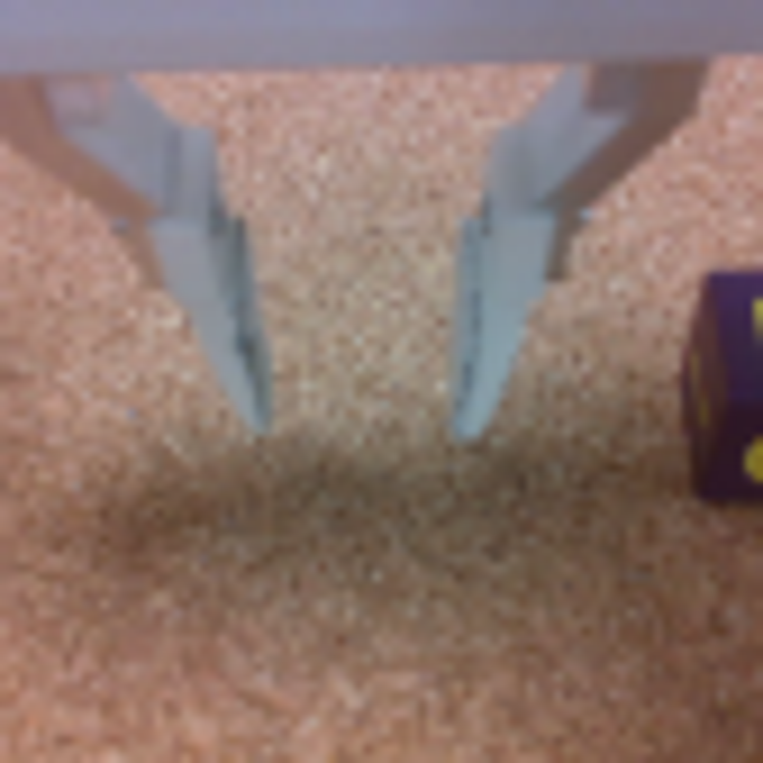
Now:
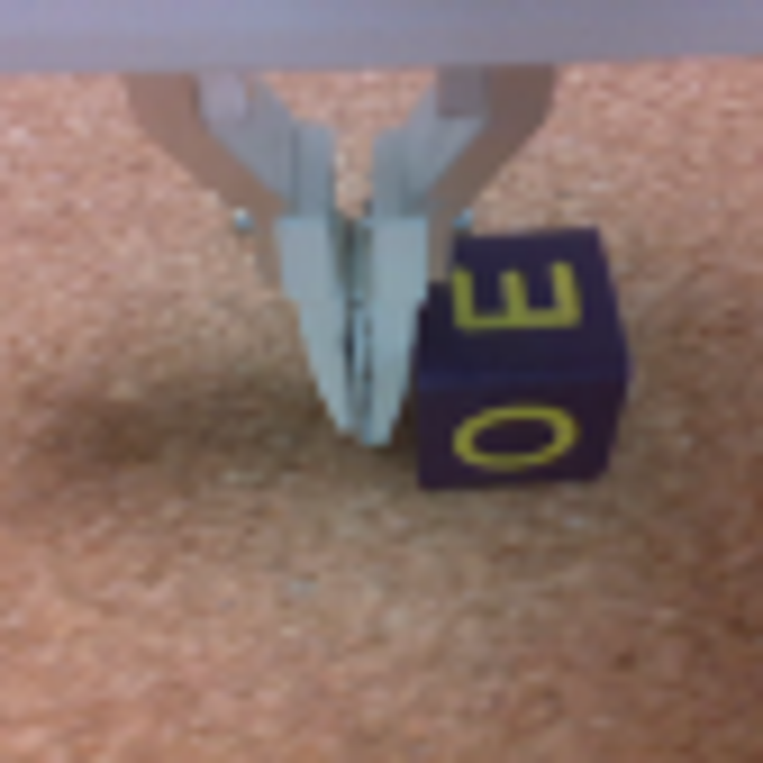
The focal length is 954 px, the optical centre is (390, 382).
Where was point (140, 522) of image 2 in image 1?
[482, 504]
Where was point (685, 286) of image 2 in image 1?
out of view
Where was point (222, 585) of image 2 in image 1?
[565, 566]
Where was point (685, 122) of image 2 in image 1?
out of view
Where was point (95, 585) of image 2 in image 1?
[448, 554]
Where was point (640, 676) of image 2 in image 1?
out of view
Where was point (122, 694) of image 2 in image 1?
[485, 650]
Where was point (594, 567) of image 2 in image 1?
out of view
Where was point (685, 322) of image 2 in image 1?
out of view
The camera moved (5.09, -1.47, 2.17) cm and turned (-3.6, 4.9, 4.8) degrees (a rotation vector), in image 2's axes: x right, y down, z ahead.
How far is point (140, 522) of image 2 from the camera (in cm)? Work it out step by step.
Same point in image 1: (482, 504)
Lens distortion: small
Corrected for the turn = (482, 504) rotated by (3.6, -4.9, -4.8) degrees = (407, 438)
Parallax in x = 407 - 140 = 267 px
Pixels from centre = 407 - 390 = 17 px
Depth = (focal length × move right - pixels from centre × move ahead) / parallax = (954 × 5.09 - 17 × 2.17) / 267 = (4855.86 - 36.89) / 267 = 4818.97 / 267 = 18.0 cm
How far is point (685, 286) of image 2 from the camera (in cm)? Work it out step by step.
Same point in image 1: out of view, so can't triangulate
Depth by eye ≈ 20.6 cm
